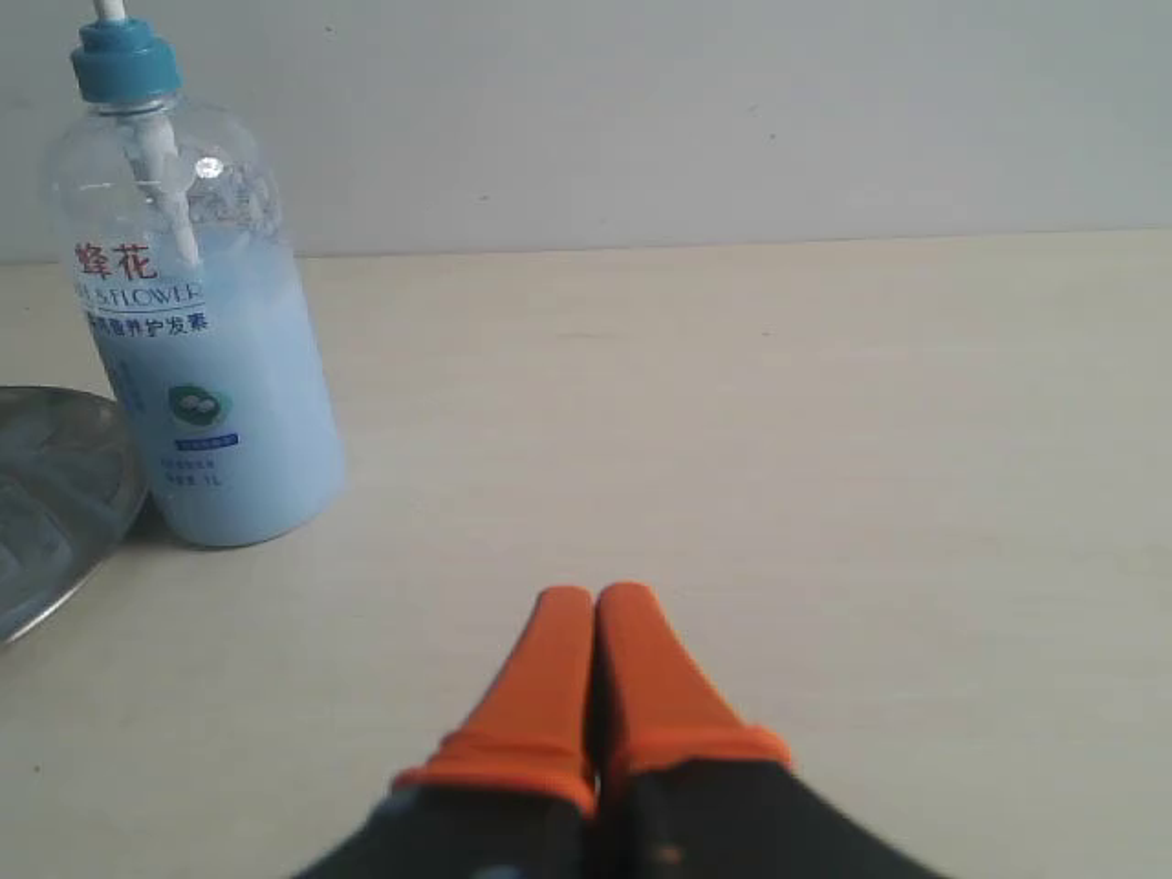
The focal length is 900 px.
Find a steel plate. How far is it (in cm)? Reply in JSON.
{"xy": [55, 497], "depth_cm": 44.9}
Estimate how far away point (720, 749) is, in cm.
7.8
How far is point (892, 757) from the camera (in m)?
0.312
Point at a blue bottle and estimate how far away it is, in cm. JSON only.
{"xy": [211, 392], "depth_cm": 37.0}
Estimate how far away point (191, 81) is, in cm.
63.5
